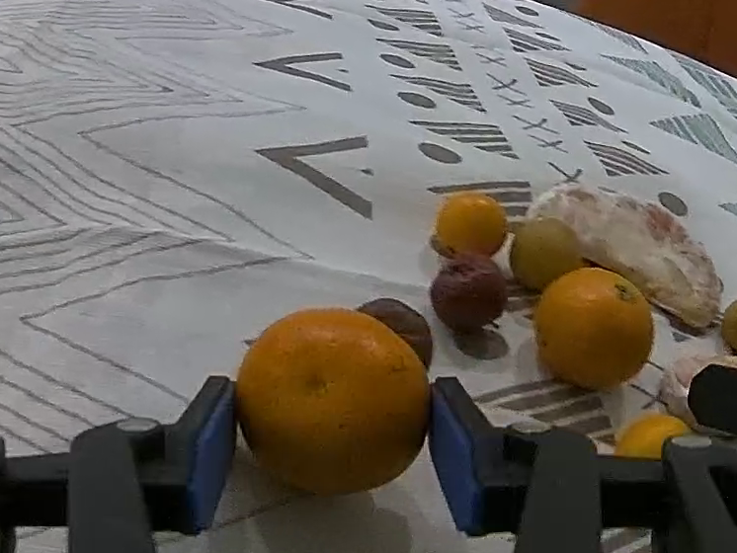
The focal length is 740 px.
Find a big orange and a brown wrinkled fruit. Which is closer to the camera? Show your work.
Big orange: at (331, 390), depth ≈ 13.8 cm
Brown wrinkled fruit: at (468, 297), depth ≈ 22.1 cm
Comparison: 13.8 < 22.1
Closer: big orange
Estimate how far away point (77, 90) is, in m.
0.271
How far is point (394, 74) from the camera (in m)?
0.357
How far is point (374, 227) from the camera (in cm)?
25.8
